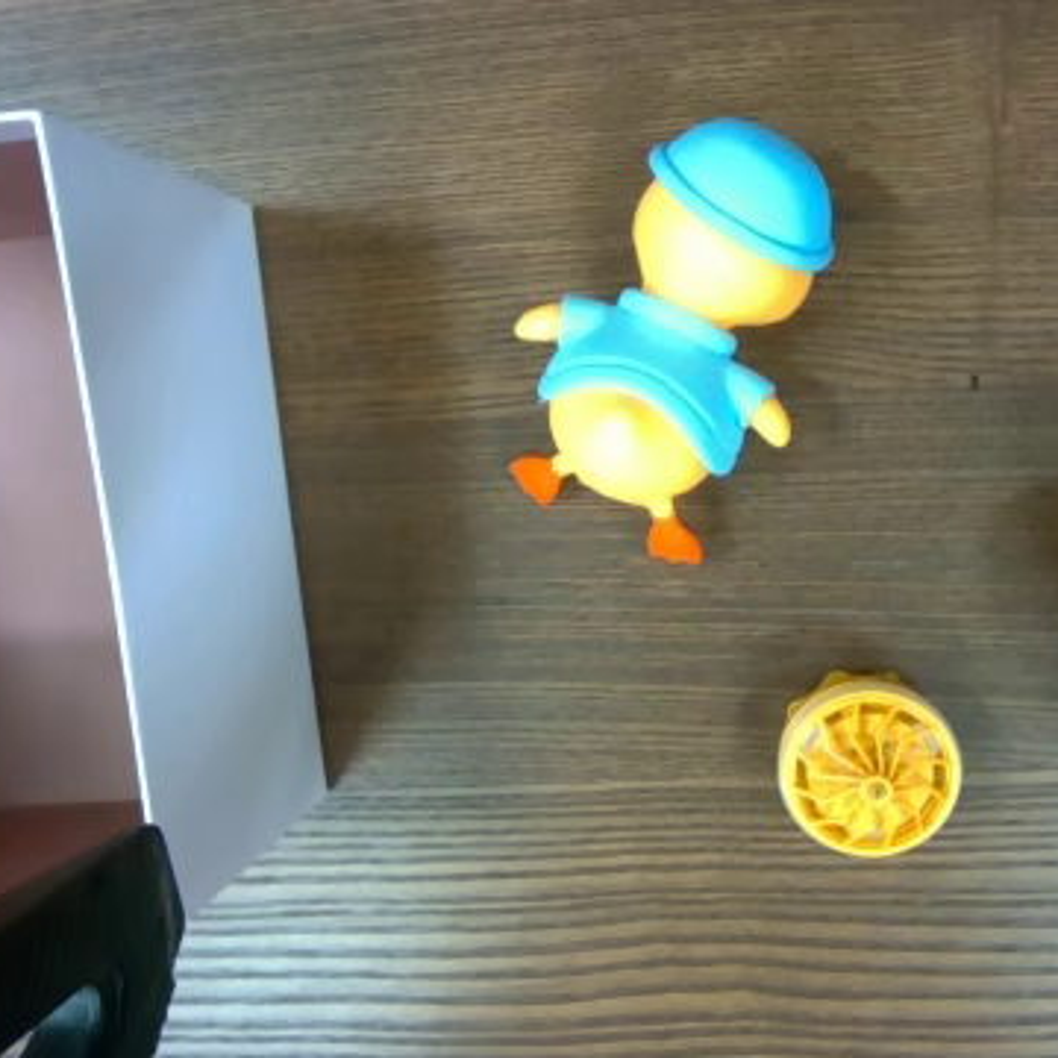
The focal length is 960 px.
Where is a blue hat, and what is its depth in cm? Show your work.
Location: (739, 174)
Opposite edges: (677, 139), (830, 231)
Size in the image = sqrt((830 - 677)^2 + (231 - 139)^2) = 179 px
True size ≈ 4.5 cm
Depth = focal length * true size / size in the image = 960 * 4.5 / 179 = 24.1 cm
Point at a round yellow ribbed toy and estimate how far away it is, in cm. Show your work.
Location: (871, 750)
Opposite edges: (780, 765), (959, 765)
Size in the image = 959 - 780 = 179 px
True size ≈ 5.0 cm
Depth = focal length * true size / size in the image = 960 * 5.0 / 179 = 26.8 cm
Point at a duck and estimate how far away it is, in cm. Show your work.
Location: (653, 398)
Opposite edges: (578, 481), (815, 163)
Size in the image = sqrt((815 - 578)^2 + (481 - 163)^2) = 397 px
True size ≈ 10.2 cm
Depth = focal length * true size / size in the image = 960 * 10.2 / 397 = 24.7 cm
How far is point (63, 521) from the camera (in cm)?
30.7
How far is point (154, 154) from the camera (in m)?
0.294
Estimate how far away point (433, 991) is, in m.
0.316
